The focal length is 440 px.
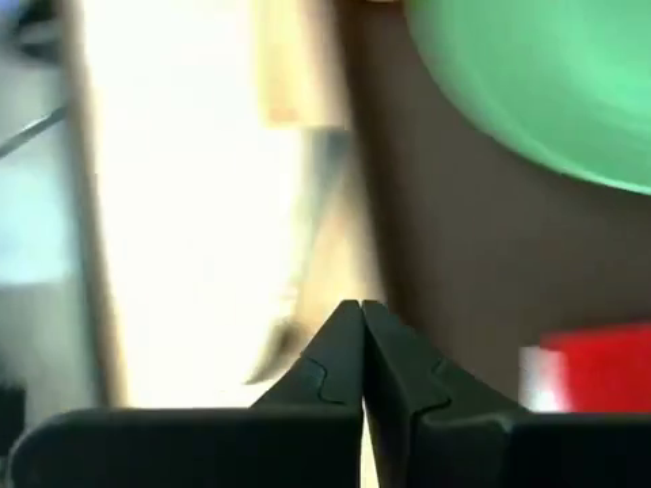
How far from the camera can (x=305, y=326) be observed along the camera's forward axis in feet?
1.067

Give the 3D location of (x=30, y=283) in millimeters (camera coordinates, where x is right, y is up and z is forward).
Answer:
(-1616, -220, 2382)

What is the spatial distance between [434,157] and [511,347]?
12.0cm

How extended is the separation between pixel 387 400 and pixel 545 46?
220mm

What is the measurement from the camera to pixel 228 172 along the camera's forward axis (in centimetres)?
37.0

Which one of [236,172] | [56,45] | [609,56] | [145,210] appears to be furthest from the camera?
[56,45]

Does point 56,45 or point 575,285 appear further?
point 56,45

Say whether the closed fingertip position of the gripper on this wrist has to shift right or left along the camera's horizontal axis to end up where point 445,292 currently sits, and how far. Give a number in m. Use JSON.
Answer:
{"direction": "right", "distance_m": 0.062}

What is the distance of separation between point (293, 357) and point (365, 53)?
0.222 m

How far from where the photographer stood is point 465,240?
10.21 inches

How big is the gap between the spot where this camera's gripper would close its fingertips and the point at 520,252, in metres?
0.166

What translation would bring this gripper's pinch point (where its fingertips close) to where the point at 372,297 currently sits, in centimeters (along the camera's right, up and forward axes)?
(2.1, -1.6, 18.7)

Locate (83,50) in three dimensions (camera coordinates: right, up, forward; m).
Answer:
(-0.274, 0.218, 0.493)

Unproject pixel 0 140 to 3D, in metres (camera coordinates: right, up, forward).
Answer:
(-1.915, 0.611, 2.565)

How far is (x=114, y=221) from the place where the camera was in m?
0.457

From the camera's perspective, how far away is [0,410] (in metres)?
2.331

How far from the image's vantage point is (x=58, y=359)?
87.27 inches

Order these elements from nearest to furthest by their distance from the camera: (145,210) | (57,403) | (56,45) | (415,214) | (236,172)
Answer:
(415,214) → (236,172) → (145,210) → (56,45) → (57,403)

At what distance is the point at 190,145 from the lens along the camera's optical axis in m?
0.395

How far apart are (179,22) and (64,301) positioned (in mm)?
2186

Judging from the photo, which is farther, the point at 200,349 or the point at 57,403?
the point at 57,403

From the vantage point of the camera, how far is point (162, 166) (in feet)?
1.370

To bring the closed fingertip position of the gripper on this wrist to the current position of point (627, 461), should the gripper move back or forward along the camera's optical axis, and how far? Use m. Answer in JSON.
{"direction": "back", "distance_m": 0.074}

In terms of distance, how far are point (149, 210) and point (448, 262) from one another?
0.296m

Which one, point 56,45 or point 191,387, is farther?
point 56,45

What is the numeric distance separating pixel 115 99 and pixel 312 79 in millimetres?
251

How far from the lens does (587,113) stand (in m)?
0.213
